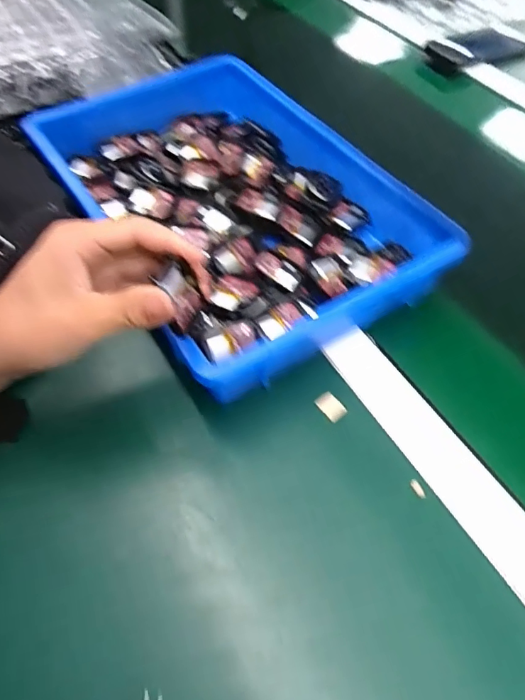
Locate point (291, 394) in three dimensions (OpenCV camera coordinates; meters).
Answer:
(0.022, 0.035, 0.390)

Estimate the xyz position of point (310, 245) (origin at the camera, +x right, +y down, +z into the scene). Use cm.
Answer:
(4.6, -9.9, 47.5)

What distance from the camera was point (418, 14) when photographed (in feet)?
2.754

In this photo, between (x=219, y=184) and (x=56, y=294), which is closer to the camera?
(x=56, y=294)

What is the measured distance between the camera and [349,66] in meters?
1.208

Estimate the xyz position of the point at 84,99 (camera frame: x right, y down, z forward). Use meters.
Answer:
(-0.182, -0.257, 0.512)

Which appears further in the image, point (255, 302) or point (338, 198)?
point (338, 198)

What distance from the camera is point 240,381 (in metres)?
0.370

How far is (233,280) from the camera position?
0.397 m

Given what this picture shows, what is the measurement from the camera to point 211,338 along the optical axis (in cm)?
37.1

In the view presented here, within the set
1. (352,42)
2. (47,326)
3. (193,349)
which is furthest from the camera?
(352,42)

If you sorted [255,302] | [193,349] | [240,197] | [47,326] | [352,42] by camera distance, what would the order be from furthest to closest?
[352,42], [240,197], [255,302], [193,349], [47,326]

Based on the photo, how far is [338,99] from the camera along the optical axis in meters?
1.274

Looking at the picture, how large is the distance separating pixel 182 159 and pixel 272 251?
153mm

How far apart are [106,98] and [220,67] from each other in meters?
0.135

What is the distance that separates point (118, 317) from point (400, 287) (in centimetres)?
21.4

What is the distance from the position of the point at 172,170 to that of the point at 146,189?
3.2cm

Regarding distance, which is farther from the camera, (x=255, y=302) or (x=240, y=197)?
(x=240, y=197)

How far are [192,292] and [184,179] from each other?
0.685ft

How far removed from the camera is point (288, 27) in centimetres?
116.2

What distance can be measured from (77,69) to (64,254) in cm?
32.6

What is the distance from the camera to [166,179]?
0.484m

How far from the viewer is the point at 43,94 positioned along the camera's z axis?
514 millimetres
